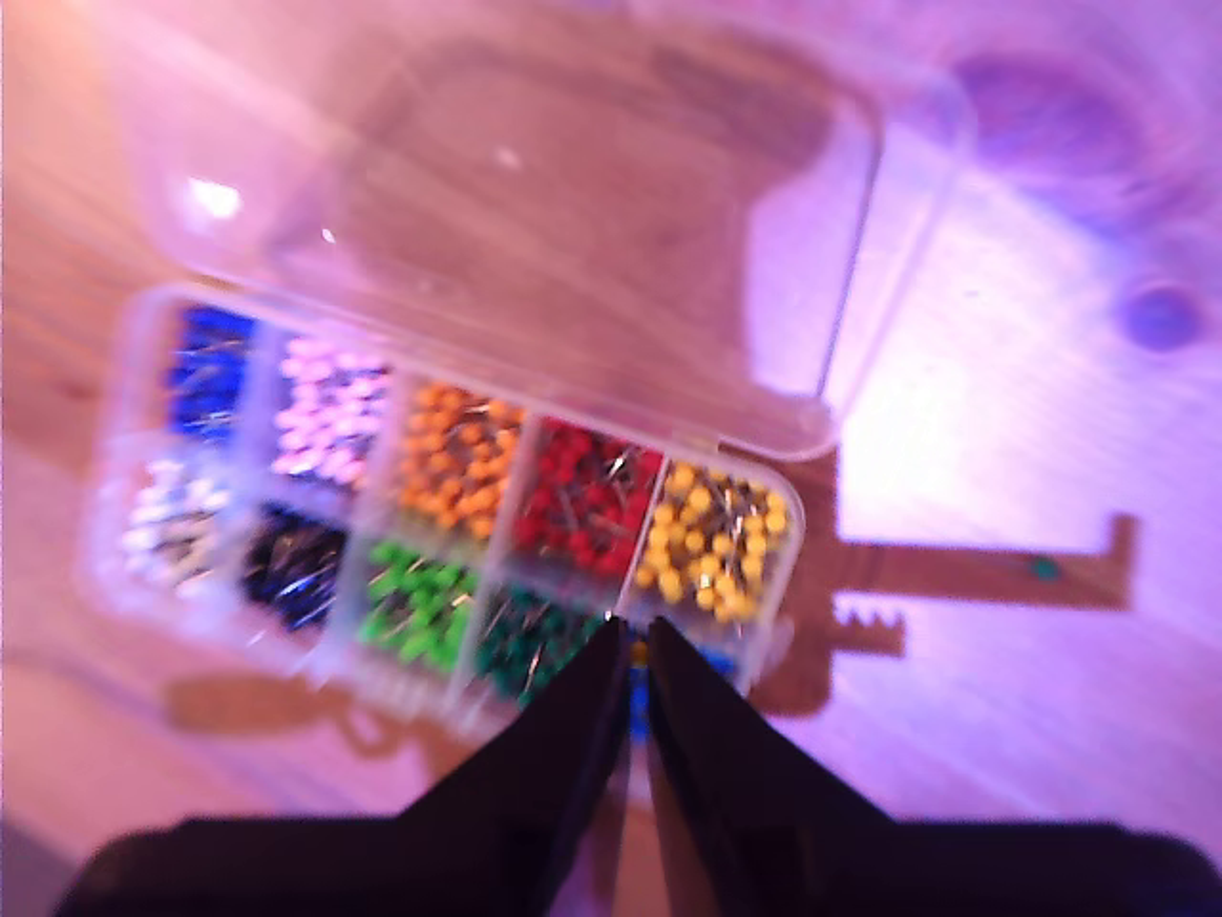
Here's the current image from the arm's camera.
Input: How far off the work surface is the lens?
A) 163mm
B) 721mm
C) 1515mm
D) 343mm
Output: A
